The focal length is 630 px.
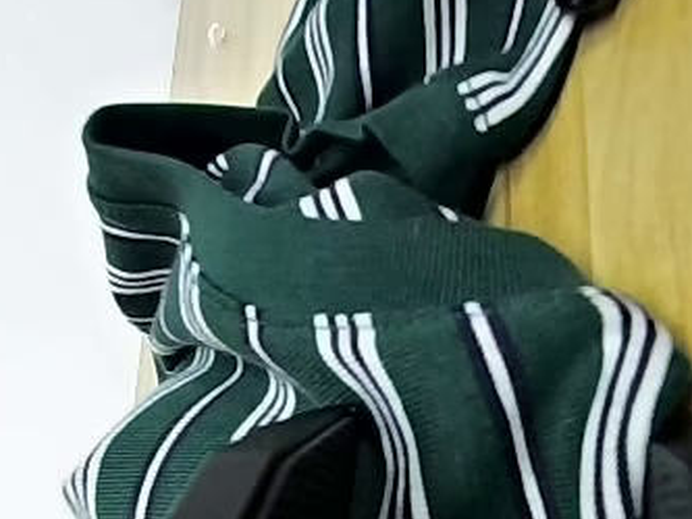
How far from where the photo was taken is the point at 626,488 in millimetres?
74

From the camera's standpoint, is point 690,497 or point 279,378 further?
point 279,378

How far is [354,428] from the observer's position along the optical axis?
92 millimetres

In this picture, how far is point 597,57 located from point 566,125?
0.013 m

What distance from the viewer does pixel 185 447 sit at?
12.5cm

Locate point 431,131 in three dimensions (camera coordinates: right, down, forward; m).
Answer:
(0.019, -0.028, 0.142)

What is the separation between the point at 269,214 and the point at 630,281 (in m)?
0.067

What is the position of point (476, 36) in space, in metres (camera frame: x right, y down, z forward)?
(0.031, -0.051, 0.152)

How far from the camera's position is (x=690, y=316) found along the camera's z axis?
0.090m

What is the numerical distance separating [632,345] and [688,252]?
0.024 m

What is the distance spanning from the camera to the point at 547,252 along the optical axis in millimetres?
102

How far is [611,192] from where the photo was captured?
0.366 feet

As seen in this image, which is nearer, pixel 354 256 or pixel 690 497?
pixel 690 497

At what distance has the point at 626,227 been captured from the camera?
10.7 centimetres

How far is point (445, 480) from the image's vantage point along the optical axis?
8.6 centimetres

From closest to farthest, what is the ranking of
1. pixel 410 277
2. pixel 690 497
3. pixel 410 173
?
pixel 690 497 < pixel 410 277 < pixel 410 173

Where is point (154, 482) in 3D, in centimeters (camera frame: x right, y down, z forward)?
(-3.6, 4.3, 12.4)

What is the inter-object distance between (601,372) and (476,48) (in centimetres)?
9.5

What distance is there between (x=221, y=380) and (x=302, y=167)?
2.06 inches

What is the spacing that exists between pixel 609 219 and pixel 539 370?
0.040m

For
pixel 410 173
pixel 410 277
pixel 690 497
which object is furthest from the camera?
pixel 410 173

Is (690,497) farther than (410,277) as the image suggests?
No

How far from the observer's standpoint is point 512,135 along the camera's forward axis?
0.136 m
